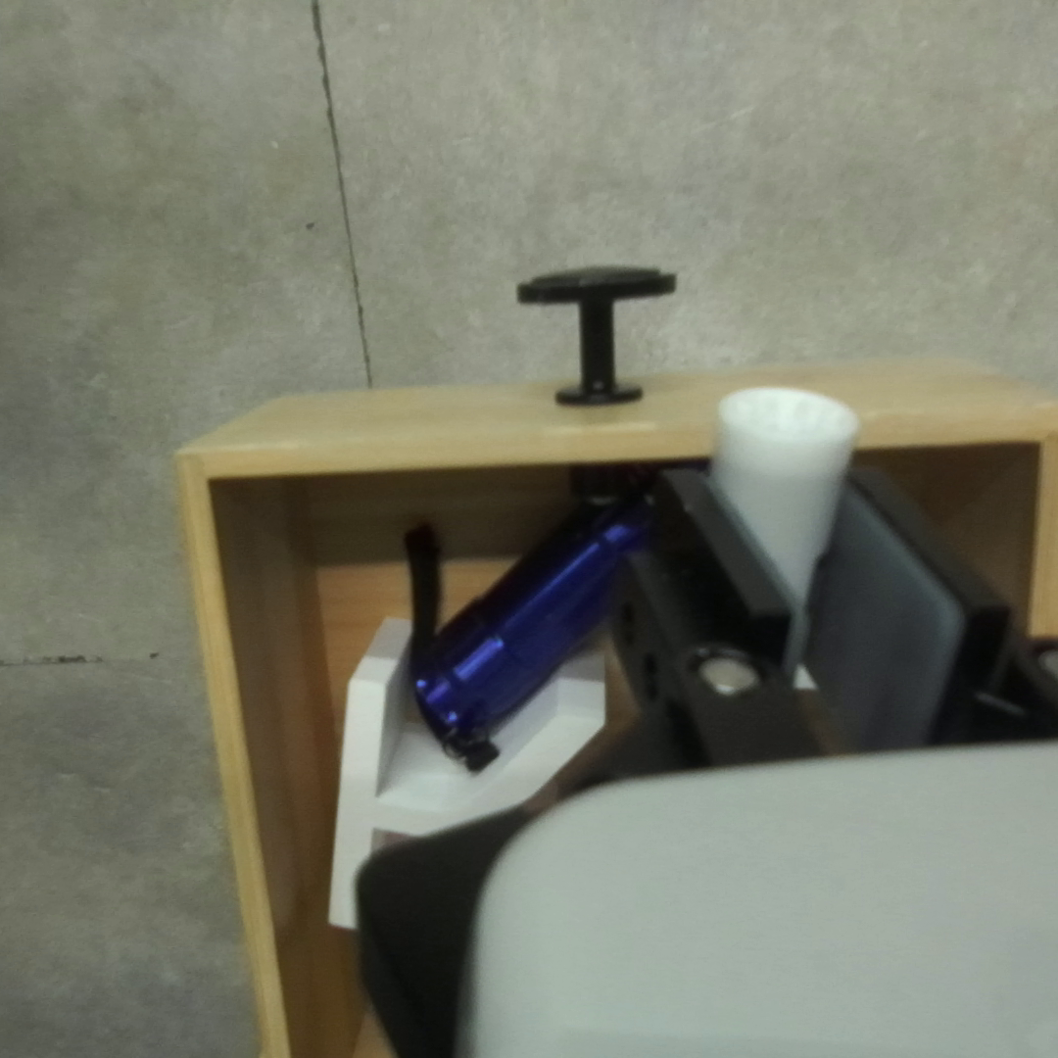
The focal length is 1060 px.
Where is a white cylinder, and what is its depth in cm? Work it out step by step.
Location: (787, 472)
Edge pixels: (711, 463), (834, 502)
Size in the image = √((834 − 711)² + (502 − 463)²) = 129 px
Physical size ≈ 1.8 cm
Distance = focal length × physical size / size in the image = 1060 × 1.8 / 129 = 14.8 cm
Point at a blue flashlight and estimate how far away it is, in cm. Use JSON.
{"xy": [522, 628], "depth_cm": 23.7}
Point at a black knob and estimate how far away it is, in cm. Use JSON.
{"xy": [599, 335], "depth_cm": 20.7}
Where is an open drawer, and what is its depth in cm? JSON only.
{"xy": [200, 589], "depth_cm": 21.2}
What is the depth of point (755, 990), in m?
0.066
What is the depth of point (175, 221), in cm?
33.5
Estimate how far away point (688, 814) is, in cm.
7.9
